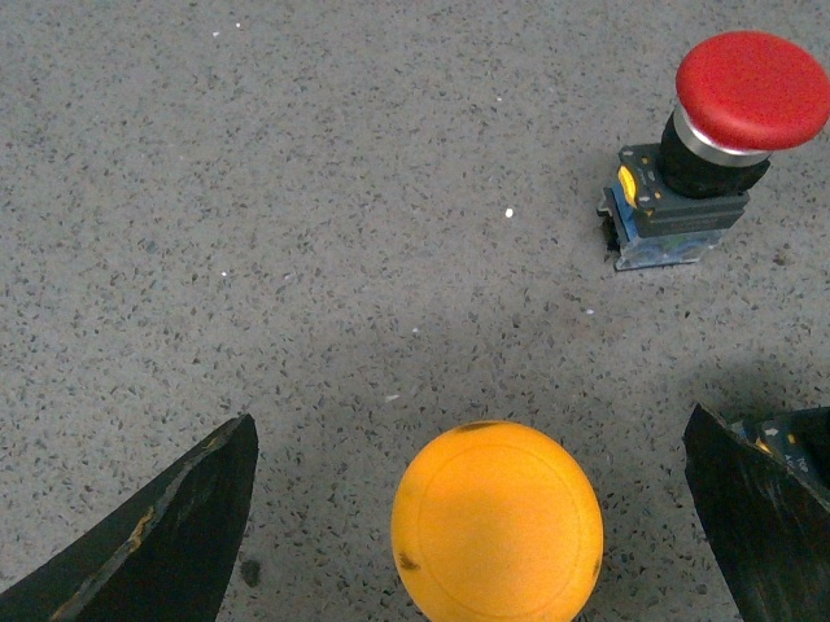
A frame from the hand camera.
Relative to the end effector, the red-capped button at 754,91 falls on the right.
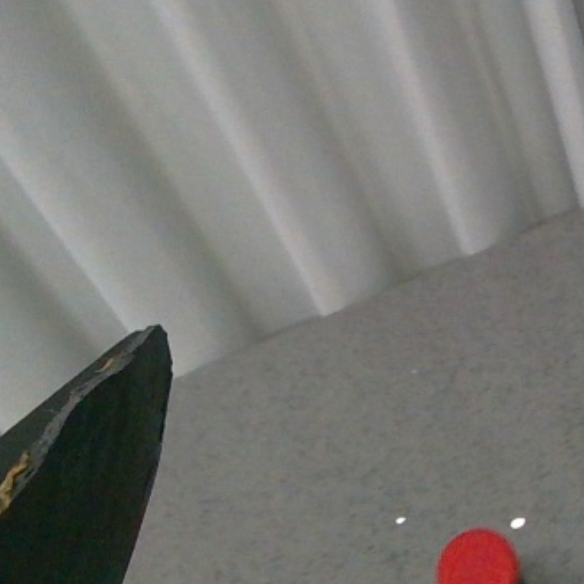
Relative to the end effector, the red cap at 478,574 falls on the right.
